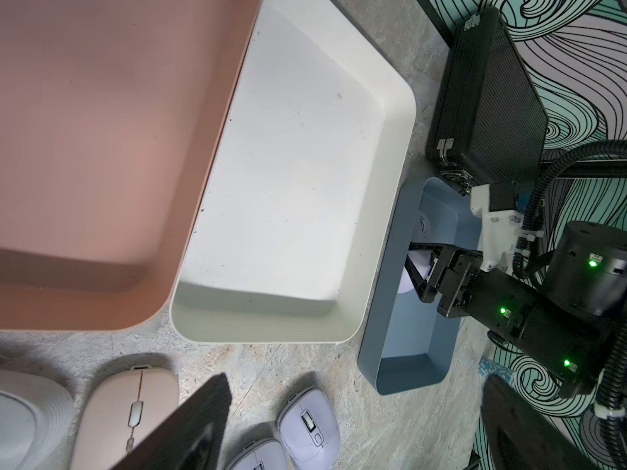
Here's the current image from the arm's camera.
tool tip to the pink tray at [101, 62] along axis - 13.6 centimeters
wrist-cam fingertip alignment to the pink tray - left by 15.8 centimeters, then up by 9.6 centimeters
